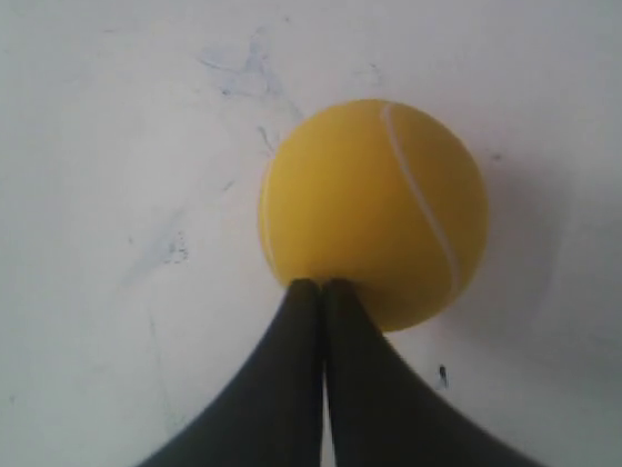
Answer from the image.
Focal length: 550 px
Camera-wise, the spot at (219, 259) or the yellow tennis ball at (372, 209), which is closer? yellow tennis ball at (372, 209)
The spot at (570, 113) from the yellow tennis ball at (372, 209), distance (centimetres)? 7.9
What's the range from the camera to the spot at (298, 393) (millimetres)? 80
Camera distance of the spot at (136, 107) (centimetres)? 19.2
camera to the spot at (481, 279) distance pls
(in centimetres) 16.0
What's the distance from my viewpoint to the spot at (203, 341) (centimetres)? 17.8
